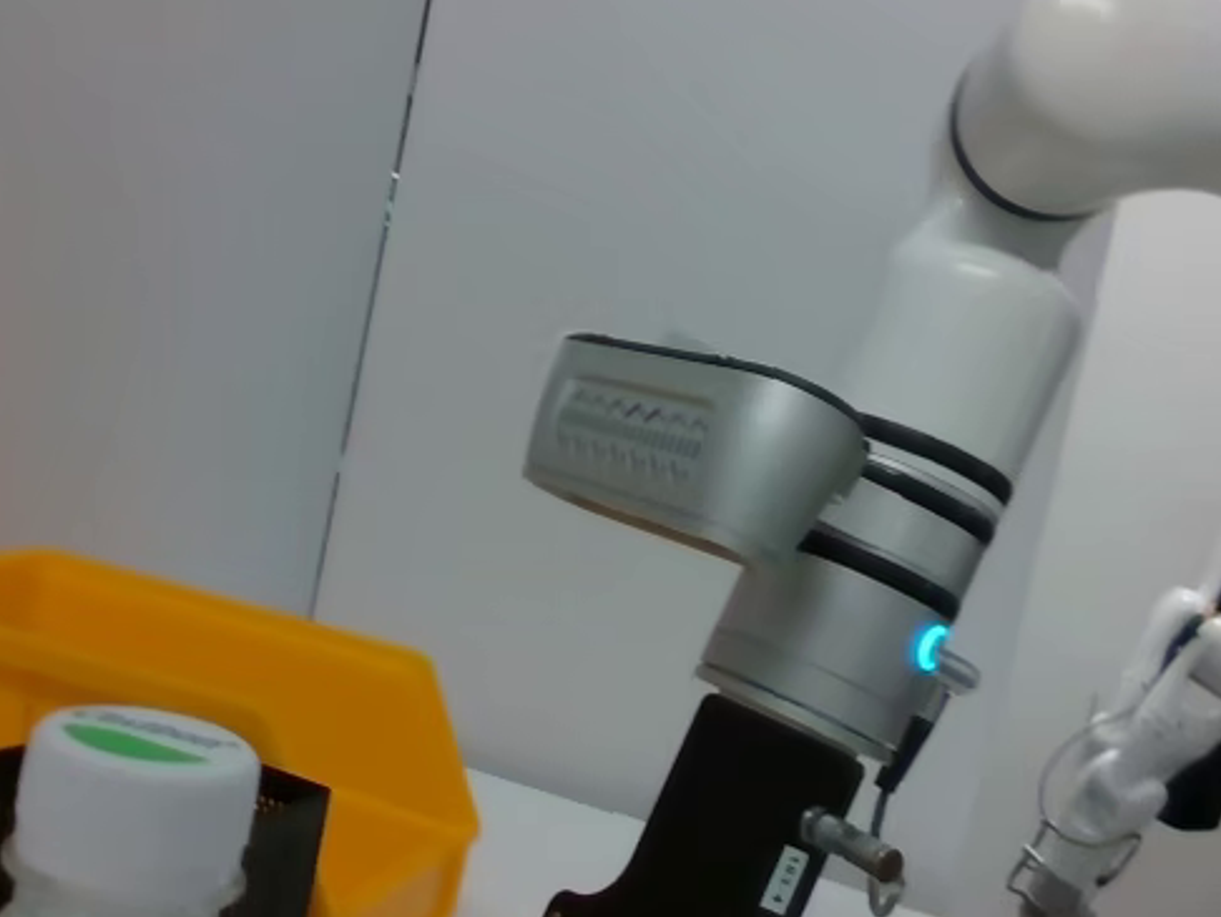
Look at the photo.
- how wide is the bottle cap at pixel x=136, y=800, more than 0.06 m?
- Nope
- What distance is the bottle cap at pixel x=136, y=800 from the camera at (meters)? A rough figure will do.
- About 0.20 m
